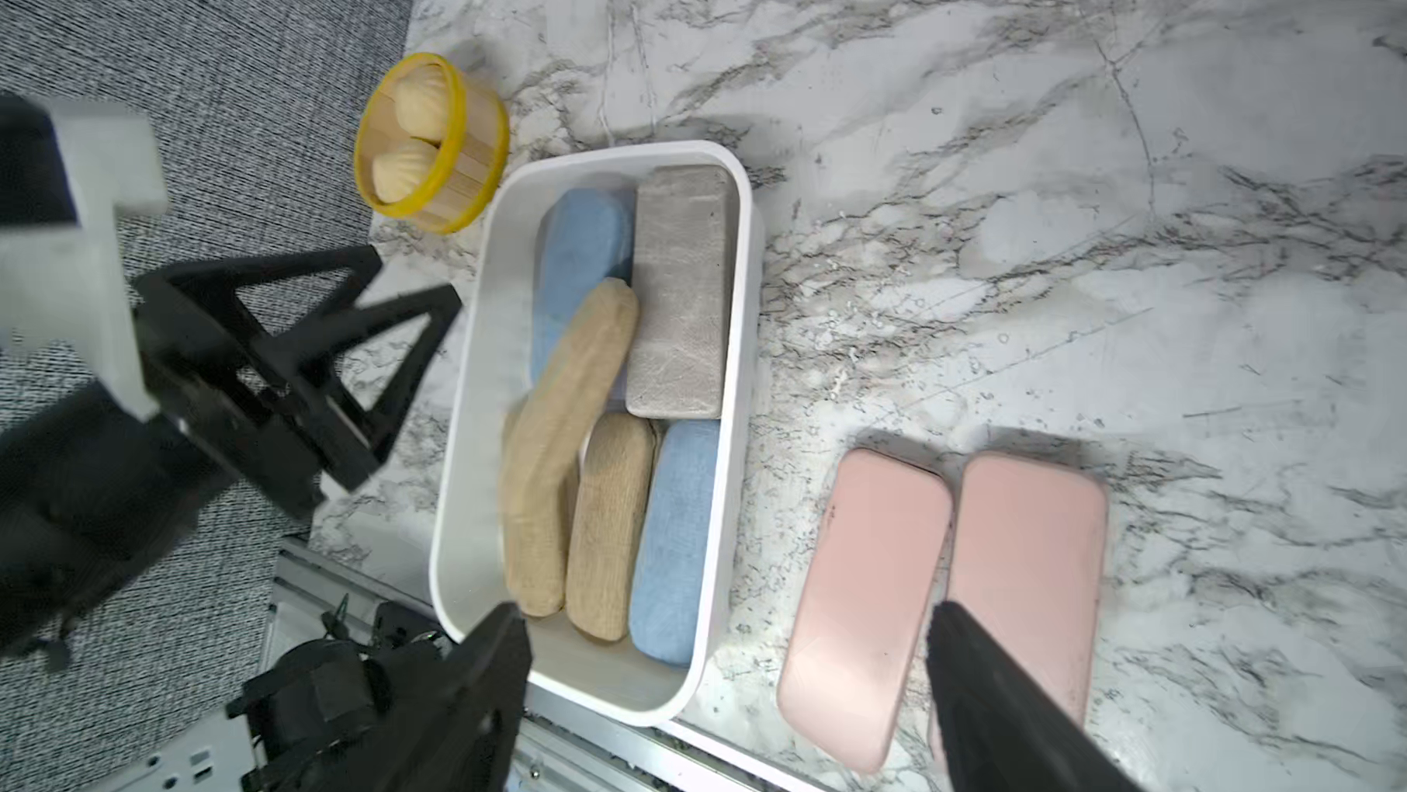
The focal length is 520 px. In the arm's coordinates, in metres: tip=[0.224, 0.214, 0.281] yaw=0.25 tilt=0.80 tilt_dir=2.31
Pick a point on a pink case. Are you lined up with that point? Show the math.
Pink case: at (866, 595)
Spot straight below the gripper: (910, 528)
Error right in the picture ~ -0.028 m
Error up in the picture ~ -0.036 m
Picture right, in the arm's axes = (cos(yaw), sin(yaw)) = (cos(0.25), sin(0.25)) = (0.969, 0.247)
Picture up, in the arm's axes = (-sin(yaw), cos(yaw)) = (-0.247, 0.969)
Move = error right * picture right + error up * picture up = -0.028 * (0.969, 0.247) + (-0.036) * (-0.247, 0.969) = (-0.018, -0.042) m
New position = tip + move = (0.224, 0.214) + (-0.018, -0.042) = (0.206, 0.172) m
Length of the move = sqrt((-0.018)**2 + (-0.042)**2) = 0.046 m
Lined up (within 0.02 m)? 0.046 >= 0.02, so no
